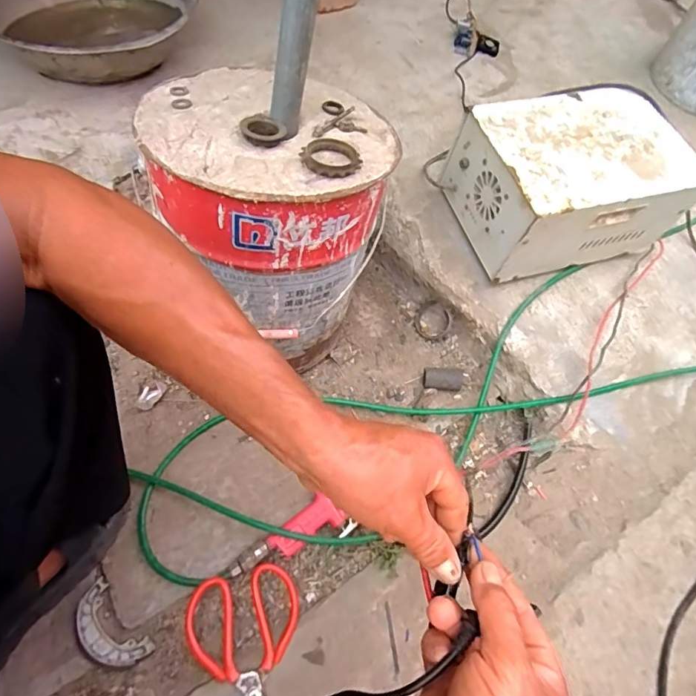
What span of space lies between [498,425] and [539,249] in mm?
262

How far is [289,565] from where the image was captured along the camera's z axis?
0.589 m

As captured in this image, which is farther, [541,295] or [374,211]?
[541,295]

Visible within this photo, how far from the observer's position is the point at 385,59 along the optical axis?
933 mm

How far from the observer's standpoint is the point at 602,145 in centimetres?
65.5

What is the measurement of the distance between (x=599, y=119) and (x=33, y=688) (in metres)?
0.994

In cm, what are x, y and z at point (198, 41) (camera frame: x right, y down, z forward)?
(-28.8, -59.1, 84.4)

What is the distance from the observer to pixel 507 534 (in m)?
0.622

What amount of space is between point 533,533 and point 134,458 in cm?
53.1

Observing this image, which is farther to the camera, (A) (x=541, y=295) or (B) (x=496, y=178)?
(A) (x=541, y=295)

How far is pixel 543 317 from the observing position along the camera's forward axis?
72.2cm

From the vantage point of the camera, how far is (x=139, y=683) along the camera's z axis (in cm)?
52.0

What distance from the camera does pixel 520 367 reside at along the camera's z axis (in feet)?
2.275

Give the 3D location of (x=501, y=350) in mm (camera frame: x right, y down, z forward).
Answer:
(228, 2, 702)

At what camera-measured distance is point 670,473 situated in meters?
0.662

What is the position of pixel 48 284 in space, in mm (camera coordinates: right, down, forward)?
(-182, -39, 274)

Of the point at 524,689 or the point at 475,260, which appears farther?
the point at 475,260

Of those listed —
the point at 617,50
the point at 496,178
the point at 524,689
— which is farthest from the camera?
the point at 617,50

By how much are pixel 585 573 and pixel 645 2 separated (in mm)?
1429

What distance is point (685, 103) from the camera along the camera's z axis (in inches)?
39.83

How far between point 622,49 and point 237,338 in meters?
1.263

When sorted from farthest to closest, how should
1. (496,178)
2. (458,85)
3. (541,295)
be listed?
(458,85) → (541,295) → (496,178)

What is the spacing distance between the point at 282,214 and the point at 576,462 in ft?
1.735
